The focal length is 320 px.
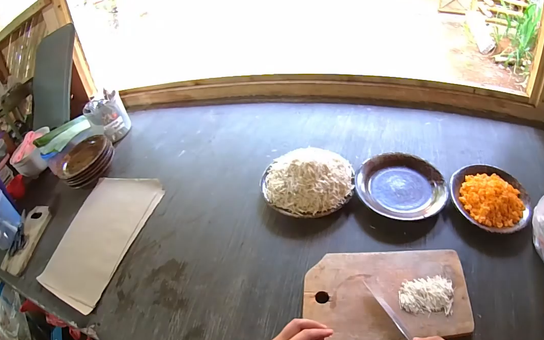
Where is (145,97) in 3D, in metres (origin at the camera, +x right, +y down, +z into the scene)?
(-0.499, -0.290, 1.145)

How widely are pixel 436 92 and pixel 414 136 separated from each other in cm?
20.7

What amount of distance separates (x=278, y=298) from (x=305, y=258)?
0.089 metres

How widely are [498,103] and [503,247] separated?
1.732ft

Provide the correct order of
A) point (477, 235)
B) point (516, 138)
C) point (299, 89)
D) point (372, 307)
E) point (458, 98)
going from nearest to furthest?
1. point (372, 307)
2. point (477, 235)
3. point (516, 138)
4. point (458, 98)
5. point (299, 89)

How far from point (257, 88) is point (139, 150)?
419 millimetres

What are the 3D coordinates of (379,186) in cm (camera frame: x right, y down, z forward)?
(21.5, 3.2, 60.8)

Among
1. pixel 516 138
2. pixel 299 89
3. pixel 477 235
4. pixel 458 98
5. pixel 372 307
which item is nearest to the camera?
pixel 372 307

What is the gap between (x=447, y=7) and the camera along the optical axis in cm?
440.2

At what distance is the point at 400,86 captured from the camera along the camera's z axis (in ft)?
2.802

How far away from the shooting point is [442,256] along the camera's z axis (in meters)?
0.461

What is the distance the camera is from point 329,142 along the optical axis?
765mm

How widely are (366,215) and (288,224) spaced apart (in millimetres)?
150

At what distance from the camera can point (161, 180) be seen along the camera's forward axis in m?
0.775

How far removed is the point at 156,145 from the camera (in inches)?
35.70

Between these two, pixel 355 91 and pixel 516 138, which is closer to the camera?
pixel 516 138

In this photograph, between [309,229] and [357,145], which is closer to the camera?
[309,229]

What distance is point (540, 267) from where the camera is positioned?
0.412 m

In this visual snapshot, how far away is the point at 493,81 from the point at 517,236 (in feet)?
11.113

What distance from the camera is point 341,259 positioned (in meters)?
0.496

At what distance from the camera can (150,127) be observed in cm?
100.3

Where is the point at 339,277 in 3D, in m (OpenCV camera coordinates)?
(0.106, 0.172, 0.475)
